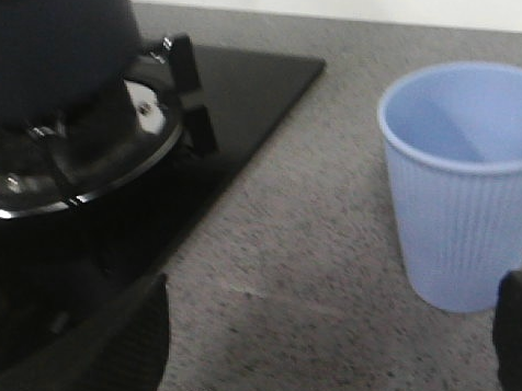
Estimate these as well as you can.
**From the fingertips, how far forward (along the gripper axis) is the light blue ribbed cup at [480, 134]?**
16.5 cm ahead.

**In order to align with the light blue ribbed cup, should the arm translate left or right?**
My answer: right.

